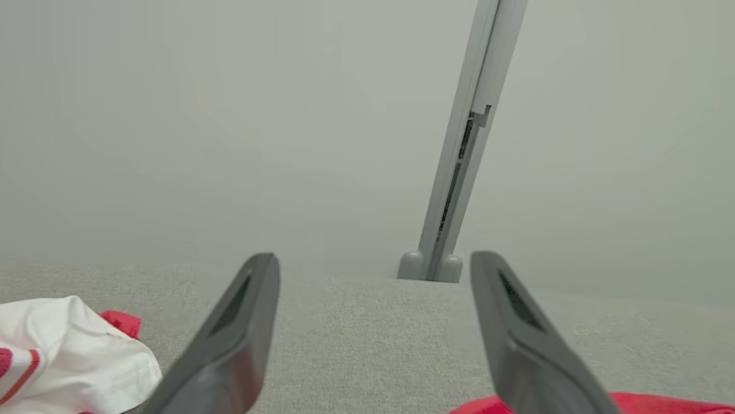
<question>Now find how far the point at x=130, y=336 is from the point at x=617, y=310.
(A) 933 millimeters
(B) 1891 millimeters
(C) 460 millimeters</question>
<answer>C</answer>
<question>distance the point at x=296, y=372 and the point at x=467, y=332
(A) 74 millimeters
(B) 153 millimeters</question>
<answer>B</answer>
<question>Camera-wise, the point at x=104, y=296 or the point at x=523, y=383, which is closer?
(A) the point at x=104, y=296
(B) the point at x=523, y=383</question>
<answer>B</answer>
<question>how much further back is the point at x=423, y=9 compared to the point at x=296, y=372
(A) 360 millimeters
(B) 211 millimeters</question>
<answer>A</answer>
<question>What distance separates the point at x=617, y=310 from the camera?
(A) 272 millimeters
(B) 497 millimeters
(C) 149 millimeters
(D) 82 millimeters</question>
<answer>B</answer>
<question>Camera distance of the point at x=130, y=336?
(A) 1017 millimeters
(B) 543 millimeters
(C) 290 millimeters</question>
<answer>C</answer>
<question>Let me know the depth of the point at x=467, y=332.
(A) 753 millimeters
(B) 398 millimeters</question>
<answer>B</answer>
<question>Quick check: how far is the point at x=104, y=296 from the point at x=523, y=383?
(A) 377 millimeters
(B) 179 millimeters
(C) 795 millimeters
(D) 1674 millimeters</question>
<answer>A</answer>
